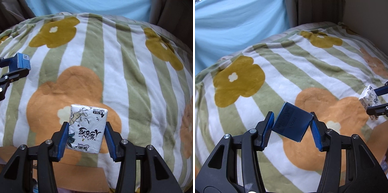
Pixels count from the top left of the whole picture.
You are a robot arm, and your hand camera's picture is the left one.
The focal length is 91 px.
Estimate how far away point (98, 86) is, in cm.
21.6
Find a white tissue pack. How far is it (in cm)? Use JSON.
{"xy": [87, 127], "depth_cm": 10.5}
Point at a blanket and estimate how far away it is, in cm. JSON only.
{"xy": [115, 66], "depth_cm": 22.6}
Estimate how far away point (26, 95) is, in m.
0.211
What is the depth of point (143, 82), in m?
0.217
